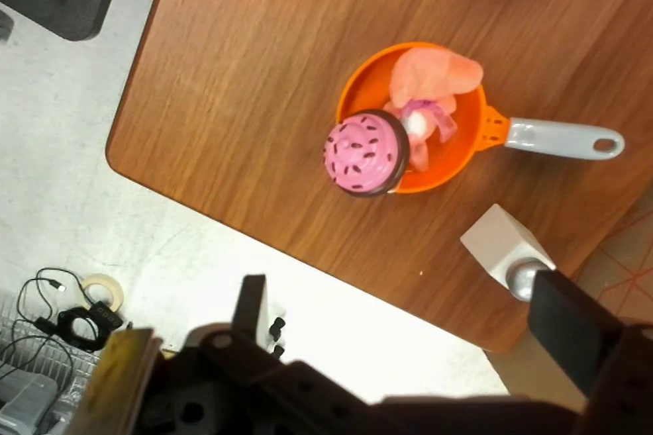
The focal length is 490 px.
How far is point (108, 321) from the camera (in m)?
1.276
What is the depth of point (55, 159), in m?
1.143
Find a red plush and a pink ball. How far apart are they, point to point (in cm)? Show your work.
Red plush: pixel (429, 73), depth: about 26.2 cm
Pink ball: pixel (361, 153), depth: about 25.5 cm
Difference in the image plane: about 5.8 cm
Depth difference = 26.2 - 25.5 = 0.7 cm
Total distance = sqrt(difference in the image plane^2 + depth difference^2) = sqrt(5.8^2 + 0.7^2) = 5.8 cm
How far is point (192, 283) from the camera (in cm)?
124.6
